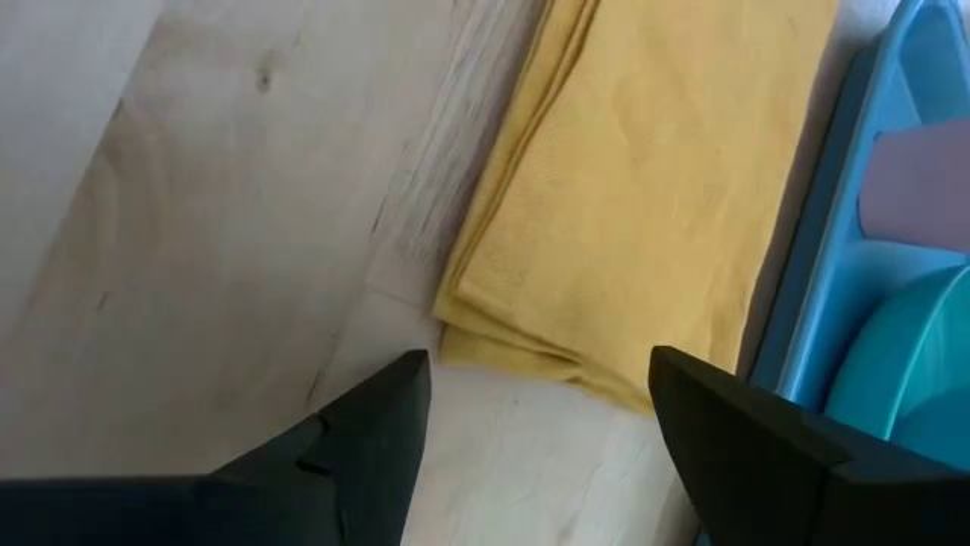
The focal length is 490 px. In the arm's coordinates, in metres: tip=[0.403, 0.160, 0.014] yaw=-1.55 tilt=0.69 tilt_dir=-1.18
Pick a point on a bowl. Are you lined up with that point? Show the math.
Bowl: pixel (901, 387)
Going straight down, the gripper lands at: (520, 360)
Offset right in the picture: about 0.181 m
Offset up in the picture: about -0.037 m
Picture right, in the arm's axes = (cos(yaw), sin(yaw)) = (cos(-1.55), sin(-1.55)) = (0.021, -1.000)
Picture up, in the arm's axes = (-sin(yaw), cos(yaw)) = (1.000, 0.021)
Move = offset right * picture right + offset up * picture up = 0.181 * (0.021, -1.000) + (-0.037) * (1.000, 0.021) = (-0.033, -0.182) m
Goal = tip + move = (0.403, 0.160) + (-0.033, -0.182) = (0.370, -0.022) m
Distance to move = sqrt((-0.033)^2 + (-0.182)^2) = 0.185 m
Lined up (within 0.02 m)? 0.185 >= 0.02, so no
